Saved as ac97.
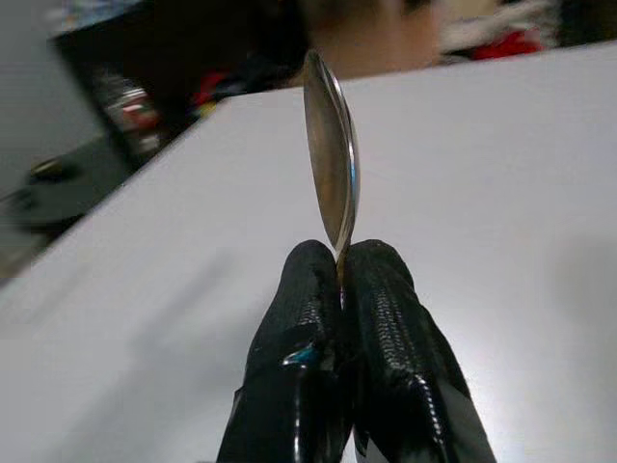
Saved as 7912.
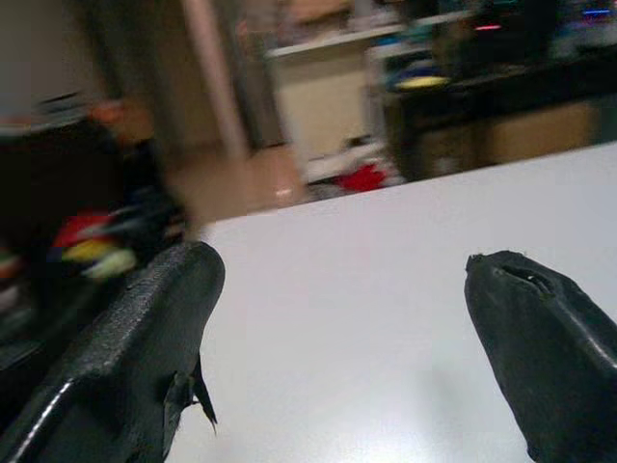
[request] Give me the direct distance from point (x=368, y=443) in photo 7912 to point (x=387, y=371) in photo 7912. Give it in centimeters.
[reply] ~7 cm
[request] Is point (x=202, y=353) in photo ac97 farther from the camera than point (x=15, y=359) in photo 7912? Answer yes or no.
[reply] No
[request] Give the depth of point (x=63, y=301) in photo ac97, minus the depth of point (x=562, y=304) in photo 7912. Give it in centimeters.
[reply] 33 cm
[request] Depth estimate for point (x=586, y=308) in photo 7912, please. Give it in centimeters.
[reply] ~7 cm
